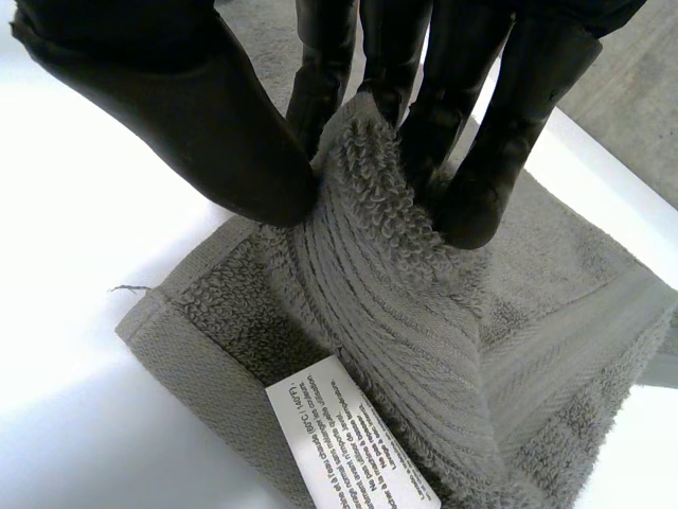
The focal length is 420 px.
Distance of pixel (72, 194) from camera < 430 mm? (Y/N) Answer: Y
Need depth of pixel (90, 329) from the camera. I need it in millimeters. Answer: Around 203 mm
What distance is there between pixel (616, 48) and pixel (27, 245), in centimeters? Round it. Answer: Around 75 cm
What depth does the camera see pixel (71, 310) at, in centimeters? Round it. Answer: Around 20 cm
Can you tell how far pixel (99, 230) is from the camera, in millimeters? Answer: Around 231 mm
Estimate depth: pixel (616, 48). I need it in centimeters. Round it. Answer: Around 60 cm
